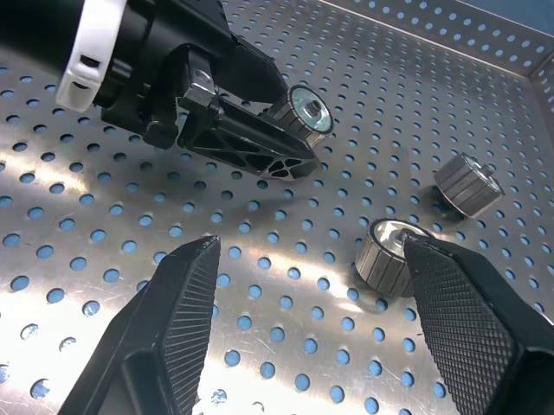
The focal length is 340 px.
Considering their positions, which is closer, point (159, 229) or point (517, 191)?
point (159, 229)

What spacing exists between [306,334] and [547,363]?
112 mm

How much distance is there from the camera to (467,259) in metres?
0.077

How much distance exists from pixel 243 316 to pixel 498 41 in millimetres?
399

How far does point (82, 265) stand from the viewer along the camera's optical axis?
6.00 inches

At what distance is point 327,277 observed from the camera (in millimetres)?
178

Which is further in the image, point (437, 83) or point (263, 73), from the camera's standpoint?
point (437, 83)

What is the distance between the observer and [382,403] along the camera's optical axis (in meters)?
0.148

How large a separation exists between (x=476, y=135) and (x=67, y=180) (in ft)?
1.020

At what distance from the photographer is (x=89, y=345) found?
13.5 cm

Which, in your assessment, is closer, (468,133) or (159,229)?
(159,229)

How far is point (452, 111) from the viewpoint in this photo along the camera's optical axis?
30.6 centimetres

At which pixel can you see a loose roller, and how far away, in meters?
[391, 254], 0.159 meters

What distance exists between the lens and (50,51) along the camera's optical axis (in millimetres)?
107

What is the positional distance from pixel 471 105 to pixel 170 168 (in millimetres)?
286

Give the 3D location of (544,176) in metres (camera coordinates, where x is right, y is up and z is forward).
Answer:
(0.229, 0.025, 0.282)

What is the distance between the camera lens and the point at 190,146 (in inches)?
5.64

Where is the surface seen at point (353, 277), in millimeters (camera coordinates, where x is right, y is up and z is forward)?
(44, -38, 182)
